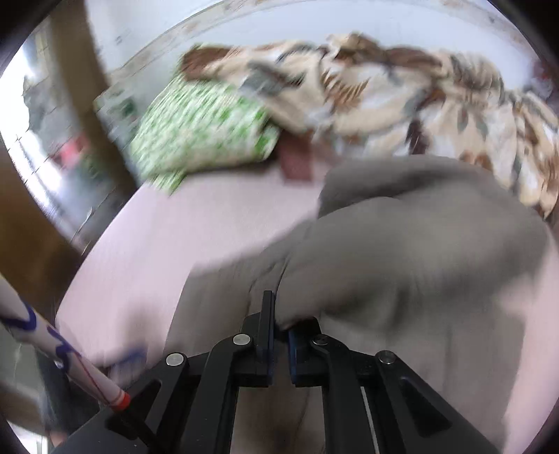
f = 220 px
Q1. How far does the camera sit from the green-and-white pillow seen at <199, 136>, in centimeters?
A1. roughly 40.9cm

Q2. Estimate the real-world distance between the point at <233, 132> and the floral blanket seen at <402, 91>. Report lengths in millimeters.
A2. roughly 363mm

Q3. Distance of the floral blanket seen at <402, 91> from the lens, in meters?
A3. roughly 0.303m

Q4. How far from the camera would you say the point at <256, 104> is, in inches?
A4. roughly 14.3in

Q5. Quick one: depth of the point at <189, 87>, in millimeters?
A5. roughly 442mm

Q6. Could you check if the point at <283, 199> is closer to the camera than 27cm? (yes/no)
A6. no

